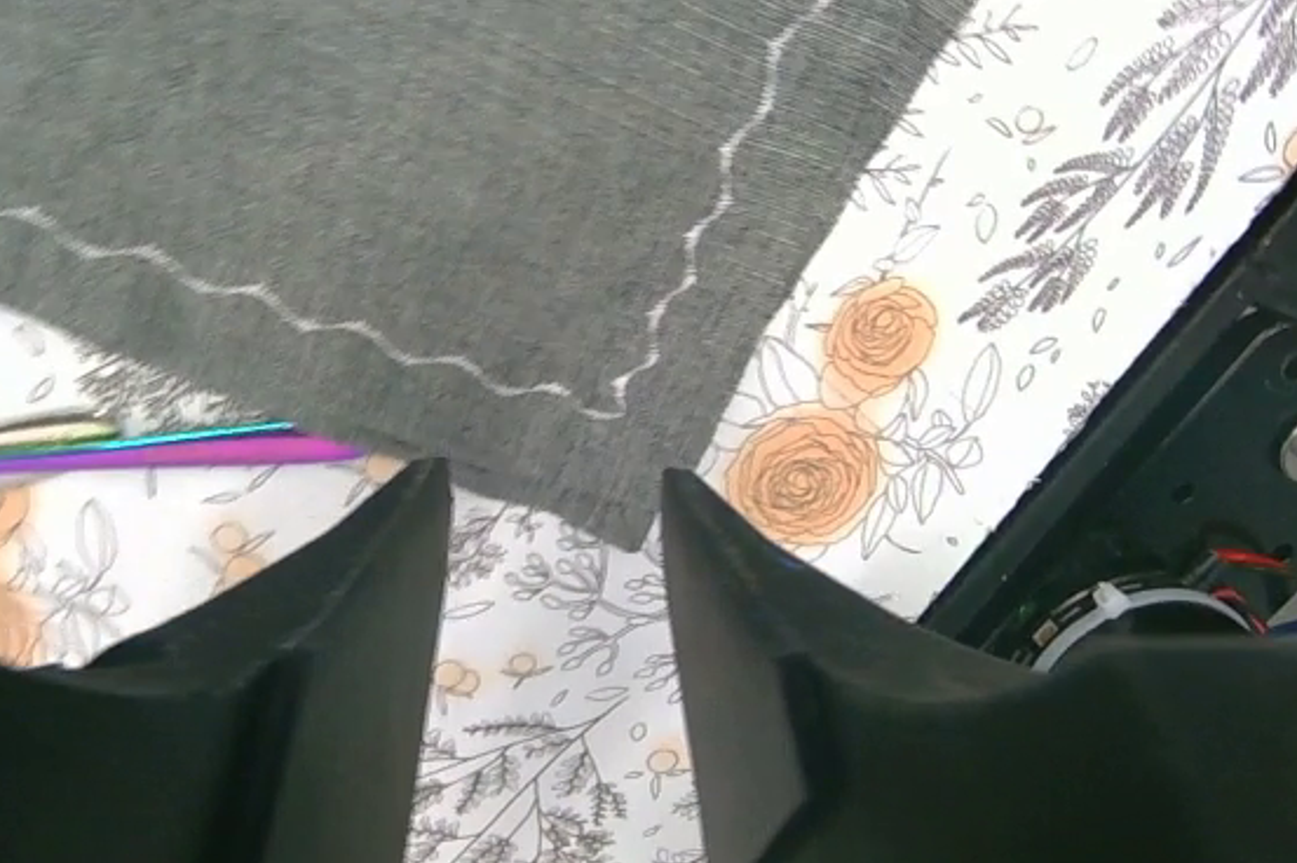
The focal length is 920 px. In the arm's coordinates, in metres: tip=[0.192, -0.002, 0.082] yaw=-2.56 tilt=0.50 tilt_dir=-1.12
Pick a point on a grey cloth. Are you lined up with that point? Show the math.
Grey cloth: pixel (395, 78)
Going straight down, the gripper lands at: (535, 342)
Error right in the picture ≈ -0.027 m
Error up in the picture ≈ 0.059 m
Picture right, in the arm's axes = (cos(yaw), sin(yaw)) = (cos(-2.56), sin(-2.56)) = (-0.836, -0.549)
Picture up, in the arm's axes = (-sin(yaw), cos(yaw)) = (0.549, -0.836)
Move = error right × picture right + error up × picture up = -0.027 × (-0.836, -0.549) + 0.059 × (0.549, -0.836) = (0.055, -0.035) m
Goal = tip + move = (0.192, -0.002) + (0.055, -0.035) = (0.247, -0.037) m
Length of the move = √(0.055² + (-0.035)²) = 0.065 m
Lined up (within 0.02 m)? 0.065 ≥ 0.02, so no
